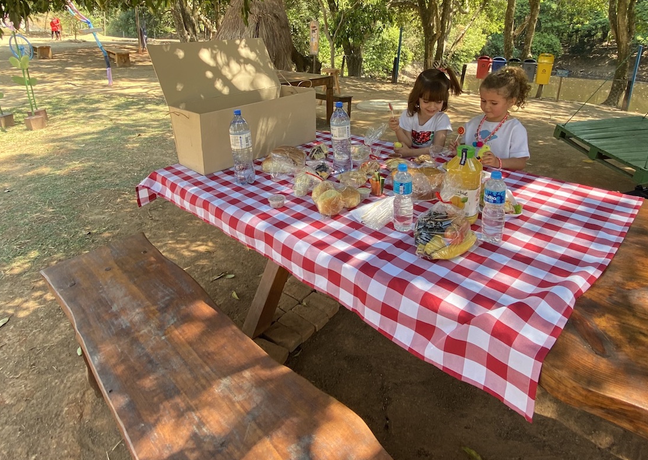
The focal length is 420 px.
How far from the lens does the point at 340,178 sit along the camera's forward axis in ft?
6.52

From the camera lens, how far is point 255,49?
2793mm

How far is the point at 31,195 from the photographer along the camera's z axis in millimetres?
4494

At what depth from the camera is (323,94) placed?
6994 millimetres

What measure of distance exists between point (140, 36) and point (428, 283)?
21.1 meters

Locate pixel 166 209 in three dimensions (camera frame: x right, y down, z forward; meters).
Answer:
(-1.60, -0.21, 4.22)

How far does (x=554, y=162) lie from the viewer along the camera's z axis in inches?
209

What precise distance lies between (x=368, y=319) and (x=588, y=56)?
30.3 m

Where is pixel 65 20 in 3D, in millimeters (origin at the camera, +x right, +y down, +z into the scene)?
(-18571, -15060, 29588)

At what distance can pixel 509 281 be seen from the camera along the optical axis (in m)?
1.28

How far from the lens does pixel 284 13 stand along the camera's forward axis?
847 centimetres

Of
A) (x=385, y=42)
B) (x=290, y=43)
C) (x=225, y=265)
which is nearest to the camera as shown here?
(x=225, y=265)

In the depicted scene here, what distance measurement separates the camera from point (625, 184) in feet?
15.3

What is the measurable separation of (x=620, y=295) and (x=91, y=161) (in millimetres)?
5903

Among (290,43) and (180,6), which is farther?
(180,6)

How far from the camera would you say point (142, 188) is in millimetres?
2373

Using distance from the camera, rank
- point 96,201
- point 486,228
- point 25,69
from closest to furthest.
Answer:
point 486,228 → point 96,201 → point 25,69

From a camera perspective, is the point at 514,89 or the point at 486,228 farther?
the point at 514,89

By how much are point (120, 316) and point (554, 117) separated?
8238 mm

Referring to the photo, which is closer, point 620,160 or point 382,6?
point 620,160

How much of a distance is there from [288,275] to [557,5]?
2647cm

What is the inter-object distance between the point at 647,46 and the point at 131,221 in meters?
27.1

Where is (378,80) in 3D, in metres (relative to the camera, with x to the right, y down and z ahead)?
(1.61, -4.45, 12.41)
